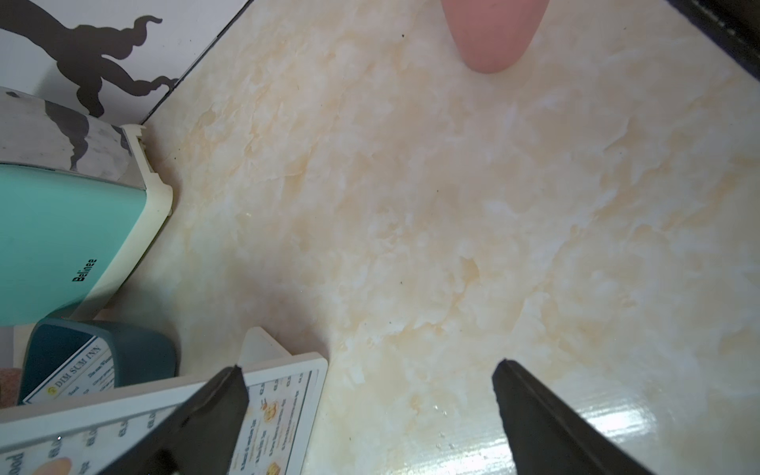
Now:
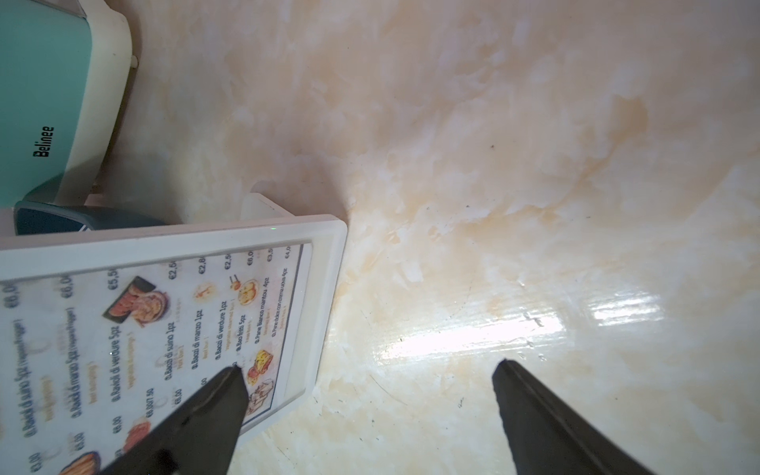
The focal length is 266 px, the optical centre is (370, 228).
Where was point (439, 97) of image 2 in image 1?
[368, 250]
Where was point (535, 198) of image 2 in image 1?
[429, 317]
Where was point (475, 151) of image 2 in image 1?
[391, 284]
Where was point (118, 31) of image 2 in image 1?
[165, 197]
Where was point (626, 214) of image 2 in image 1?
[480, 329]
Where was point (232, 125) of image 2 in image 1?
[233, 260]
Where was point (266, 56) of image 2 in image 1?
[264, 217]
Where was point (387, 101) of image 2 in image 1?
[338, 251]
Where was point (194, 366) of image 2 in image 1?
hidden
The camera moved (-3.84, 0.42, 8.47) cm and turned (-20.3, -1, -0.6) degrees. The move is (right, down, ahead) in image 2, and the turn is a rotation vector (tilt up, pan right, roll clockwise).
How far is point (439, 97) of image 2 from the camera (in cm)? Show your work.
In image 1: (368, 250)
Lens distortion: small, but non-square pixels can throw off triangulation
Depth by eye ≈ 16.1 cm
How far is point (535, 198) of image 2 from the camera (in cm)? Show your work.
In image 1: (429, 317)
Lens distortion: small
Corrected for the turn = (429, 317) rotated by (20.3, 1, 0.6) degrees = (430, 220)
Disparity in x = 430 − 535 = -105 px
Pixels from centre = 430 − 370 = 60 px
Depth = (focal length × move right − pixels from centre × move ahead) ÷ disparity = (266 × (-3.84) − 60 × 8.47) ÷ (-105) = (-1021.44 − 508.2) ÷ (-105) = -1529.64 ÷ (-105) = 14.6 cm
